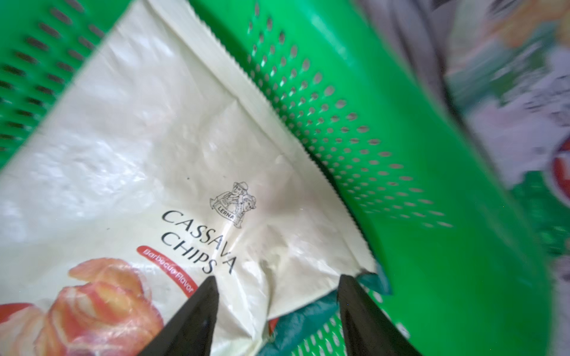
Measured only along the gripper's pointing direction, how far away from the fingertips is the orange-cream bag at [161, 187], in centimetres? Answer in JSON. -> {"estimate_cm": 3.3}
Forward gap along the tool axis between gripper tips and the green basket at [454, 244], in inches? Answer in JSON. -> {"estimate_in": 0.5}
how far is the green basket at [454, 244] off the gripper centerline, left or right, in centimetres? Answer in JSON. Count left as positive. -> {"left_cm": -8.5}
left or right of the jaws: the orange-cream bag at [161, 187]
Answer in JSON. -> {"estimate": "left"}
